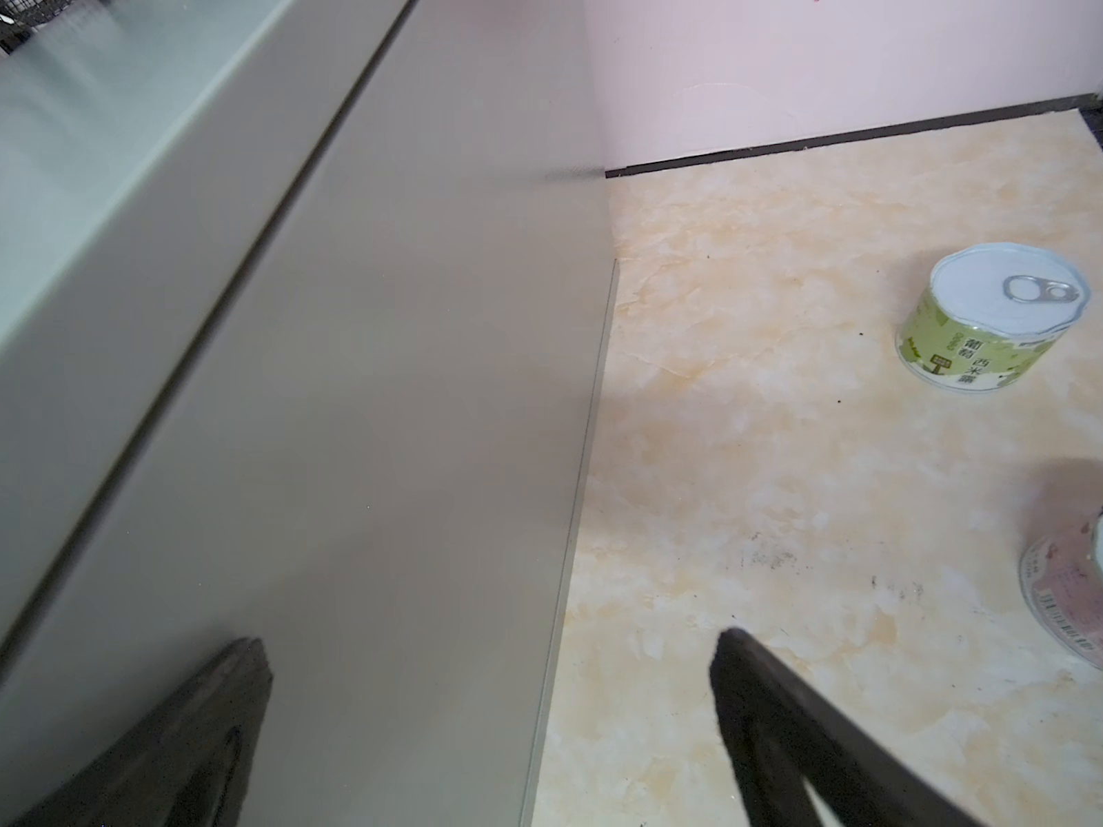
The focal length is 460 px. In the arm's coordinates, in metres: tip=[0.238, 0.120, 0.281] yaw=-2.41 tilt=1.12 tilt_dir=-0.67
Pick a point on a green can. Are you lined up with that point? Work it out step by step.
Green can: at (1004, 300)
Spot straight below the gripper: (618, 715)
Gap right in the picture ≈ 0.283 m
Gap up in the picture ≈ 0.199 m
Picture right, in the arm's axes = (cos(yaw), sin(yaw)) = (cos(-2.41), sin(-2.41)) = (-0.744, -0.668)
Picture up, in the arm's axes = (-sin(yaw), cos(yaw)) = (0.668, -0.744)
Move = gap right * picture right + gap up * picture up = 0.283 * (-0.744, -0.668) + 0.199 * (0.668, -0.744) = (-0.078, -0.337) m
New position = tip + move = (0.238, 0.120) + (-0.078, -0.337) = (0.160, -0.217) m
Length of the move = sqrt((-0.078)^2 + (-0.337)^2) = 0.346 m
Lined up (within 0.02 m)? 0.346 >= 0.02, so no
